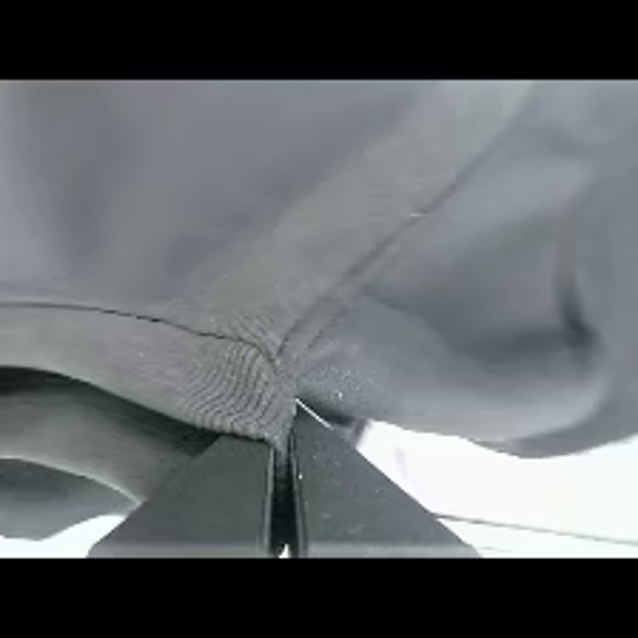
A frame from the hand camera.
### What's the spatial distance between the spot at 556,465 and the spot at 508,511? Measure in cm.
4.4 centimetres

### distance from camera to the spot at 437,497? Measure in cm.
44.4 centimetres

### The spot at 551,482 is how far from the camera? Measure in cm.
43.2 centimetres

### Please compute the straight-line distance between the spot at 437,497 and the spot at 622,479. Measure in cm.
11.8 centimetres

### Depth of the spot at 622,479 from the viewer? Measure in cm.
42.6 centimetres

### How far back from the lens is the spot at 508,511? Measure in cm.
44.0 centimetres

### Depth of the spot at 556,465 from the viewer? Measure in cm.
42.9 centimetres

